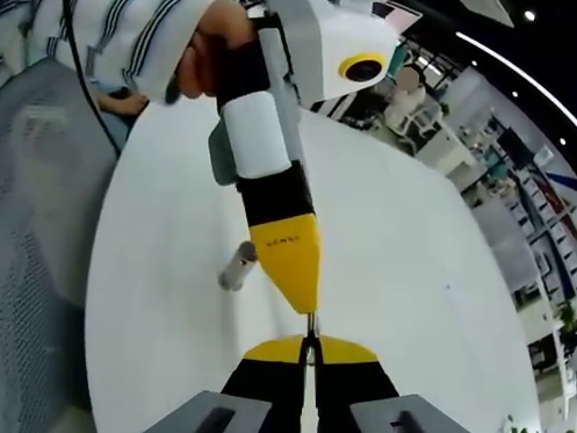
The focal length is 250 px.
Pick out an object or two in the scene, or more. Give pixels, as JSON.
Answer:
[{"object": "thin cotter pin", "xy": [312, 325]}]

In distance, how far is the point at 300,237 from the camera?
3.64 inches

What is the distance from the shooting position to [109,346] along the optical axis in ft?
0.470

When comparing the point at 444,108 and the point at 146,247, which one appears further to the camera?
the point at 444,108

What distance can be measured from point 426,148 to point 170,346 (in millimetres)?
3641

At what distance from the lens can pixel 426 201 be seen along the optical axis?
24.24 inches

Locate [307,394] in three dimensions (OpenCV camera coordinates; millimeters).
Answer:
(15, 171, 192)

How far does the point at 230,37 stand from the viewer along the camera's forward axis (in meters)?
0.089

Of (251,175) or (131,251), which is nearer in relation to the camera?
(251,175)

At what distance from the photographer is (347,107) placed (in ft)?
6.868

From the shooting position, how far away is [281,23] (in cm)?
8.6

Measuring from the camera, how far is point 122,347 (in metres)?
0.149

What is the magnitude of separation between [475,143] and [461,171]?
36.22 inches

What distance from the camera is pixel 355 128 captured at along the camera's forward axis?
2404mm

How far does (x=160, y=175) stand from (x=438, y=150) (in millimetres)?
3456

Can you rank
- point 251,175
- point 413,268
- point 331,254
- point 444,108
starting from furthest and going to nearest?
point 444,108 → point 413,268 → point 331,254 → point 251,175

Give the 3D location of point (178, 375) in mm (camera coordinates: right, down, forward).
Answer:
(-95, 130, 159)

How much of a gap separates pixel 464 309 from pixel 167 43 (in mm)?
615
